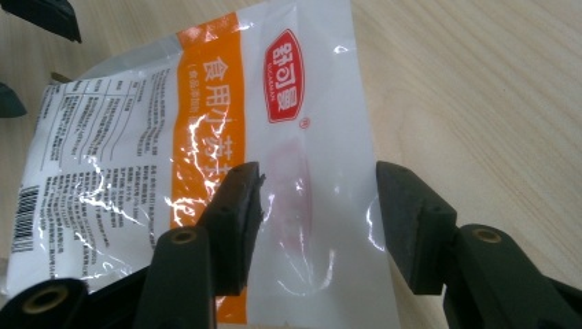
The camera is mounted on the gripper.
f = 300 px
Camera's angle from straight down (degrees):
22
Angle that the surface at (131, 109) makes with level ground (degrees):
13
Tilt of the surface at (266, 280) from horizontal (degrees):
15
